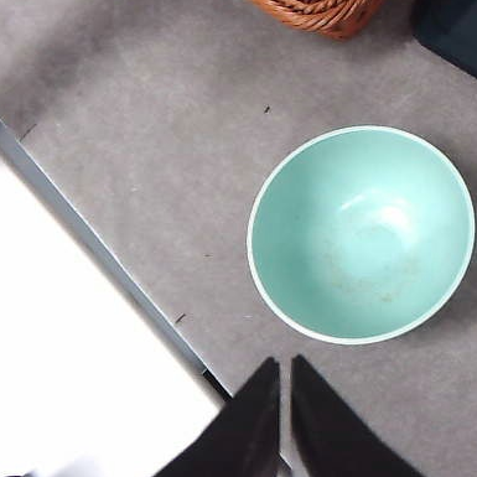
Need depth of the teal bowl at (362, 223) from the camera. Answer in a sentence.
From the viewpoint of this photo, the teal bowl at (362, 223) is 13.7 inches away.
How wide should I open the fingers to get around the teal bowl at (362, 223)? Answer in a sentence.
The estimated width of the teal bowl at (362, 223) is 4.7 inches.
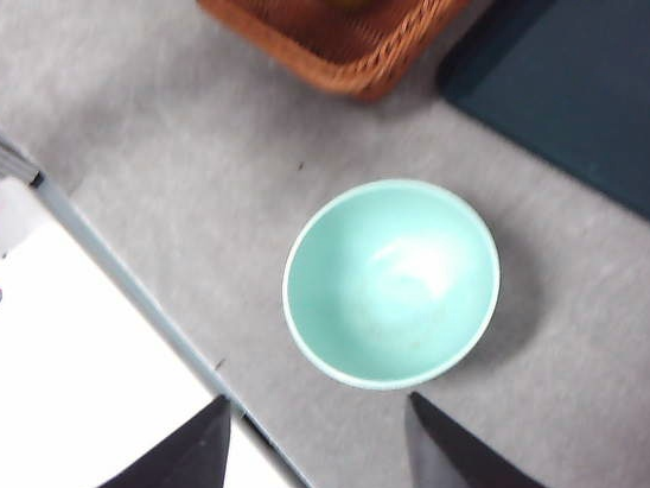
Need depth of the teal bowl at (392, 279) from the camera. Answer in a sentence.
From the viewpoint of this photo, the teal bowl at (392, 279) is 13.8 inches away.
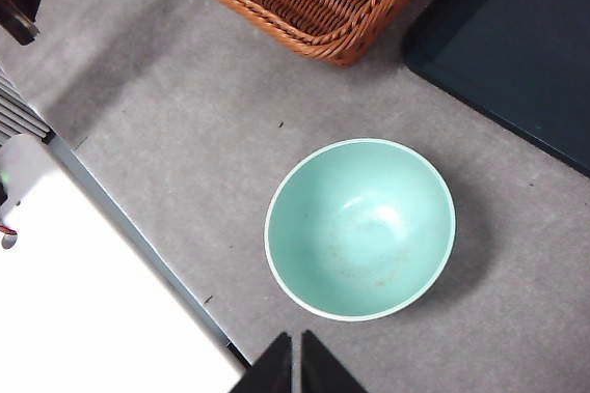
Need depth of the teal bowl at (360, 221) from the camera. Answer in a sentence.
From the viewpoint of this photo, the teal bowl at (360, 221) is 13.7 inches away.
